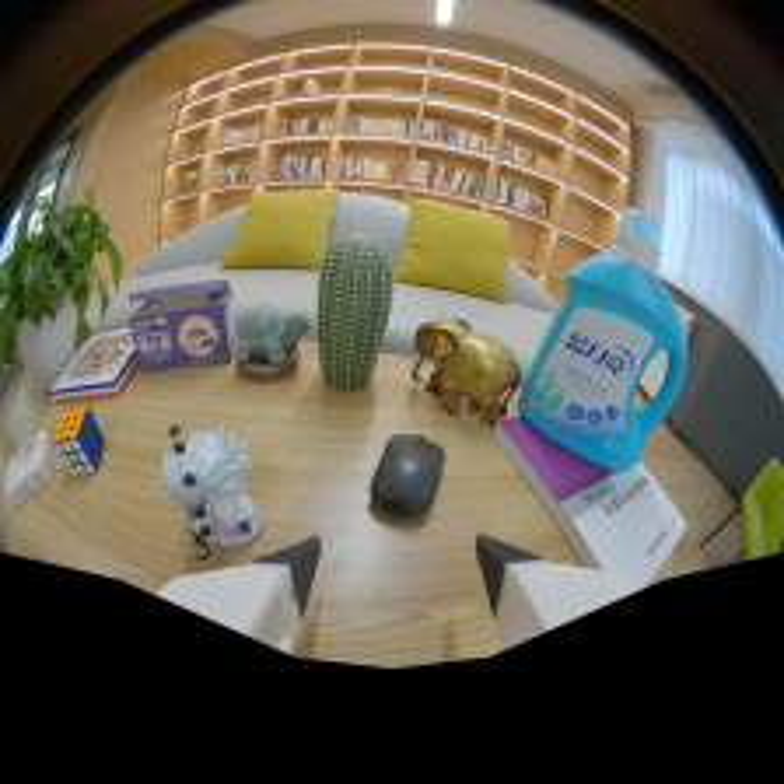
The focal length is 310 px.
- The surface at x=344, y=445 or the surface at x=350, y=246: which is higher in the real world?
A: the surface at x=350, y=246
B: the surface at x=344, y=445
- A
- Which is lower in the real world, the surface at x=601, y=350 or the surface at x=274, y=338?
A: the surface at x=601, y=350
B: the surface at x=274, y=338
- B
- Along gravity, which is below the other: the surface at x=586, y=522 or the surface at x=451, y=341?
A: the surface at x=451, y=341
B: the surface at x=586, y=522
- B
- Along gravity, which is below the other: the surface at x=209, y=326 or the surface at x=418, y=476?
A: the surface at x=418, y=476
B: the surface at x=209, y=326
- A
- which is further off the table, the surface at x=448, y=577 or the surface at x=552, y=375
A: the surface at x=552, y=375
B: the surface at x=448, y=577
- A
